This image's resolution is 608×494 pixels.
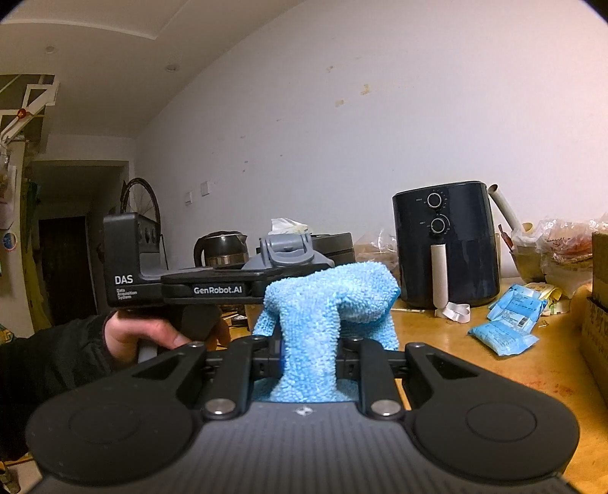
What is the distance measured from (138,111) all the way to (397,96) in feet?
7.62

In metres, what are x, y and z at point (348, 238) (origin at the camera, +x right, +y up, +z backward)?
(0.145, 0.054, -0.860)

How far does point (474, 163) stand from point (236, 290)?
3.459ft

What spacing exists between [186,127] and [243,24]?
0.92 meters

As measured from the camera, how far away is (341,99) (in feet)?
3.84

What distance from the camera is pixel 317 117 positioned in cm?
125.8

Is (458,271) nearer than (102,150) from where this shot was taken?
Yes

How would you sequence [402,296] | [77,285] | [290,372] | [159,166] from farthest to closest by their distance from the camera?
[77,285] → [159,166] → [402,296] → [290,372]

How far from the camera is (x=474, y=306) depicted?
565 mm

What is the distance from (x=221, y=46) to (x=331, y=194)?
4.791 ft

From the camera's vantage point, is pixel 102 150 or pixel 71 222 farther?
pixel 71 222

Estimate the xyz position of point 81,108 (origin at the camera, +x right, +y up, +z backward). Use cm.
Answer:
(-197.9, 132.6, -167.6)

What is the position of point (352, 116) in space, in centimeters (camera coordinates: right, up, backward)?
(22.9, 63.4, -115.3)

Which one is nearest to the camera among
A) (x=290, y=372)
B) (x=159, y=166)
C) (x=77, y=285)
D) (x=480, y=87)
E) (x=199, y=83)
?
(x=290, y=372)

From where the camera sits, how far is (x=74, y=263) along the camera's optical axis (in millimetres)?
2912

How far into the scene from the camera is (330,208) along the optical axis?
1.28 m

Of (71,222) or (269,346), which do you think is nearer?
(269,346)

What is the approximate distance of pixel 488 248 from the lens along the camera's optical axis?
1.810ft

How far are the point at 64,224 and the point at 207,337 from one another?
4079 millimetres

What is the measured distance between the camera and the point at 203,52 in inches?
62.12

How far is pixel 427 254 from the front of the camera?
0.60 metres

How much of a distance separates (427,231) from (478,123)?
647 millimetres

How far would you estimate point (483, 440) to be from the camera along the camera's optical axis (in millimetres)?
37
